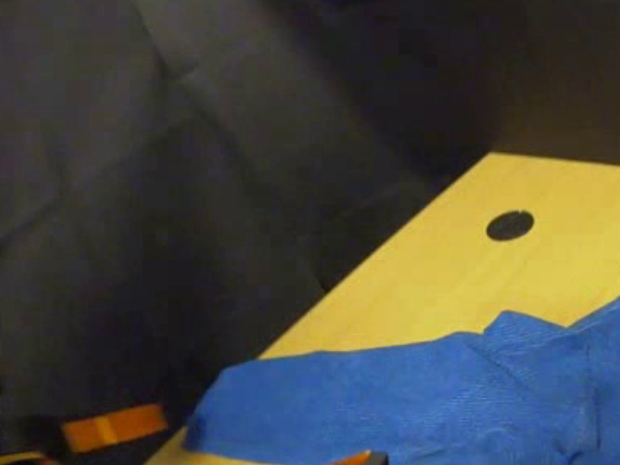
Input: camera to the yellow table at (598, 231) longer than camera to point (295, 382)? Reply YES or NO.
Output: NO
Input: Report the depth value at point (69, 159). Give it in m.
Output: Around 0.796 m
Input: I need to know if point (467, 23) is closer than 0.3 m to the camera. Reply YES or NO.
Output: NO
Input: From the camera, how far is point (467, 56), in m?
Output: Around 0.520 m
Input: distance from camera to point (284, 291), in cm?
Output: Around 104.8 cm
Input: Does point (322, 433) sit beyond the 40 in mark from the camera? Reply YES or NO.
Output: NO
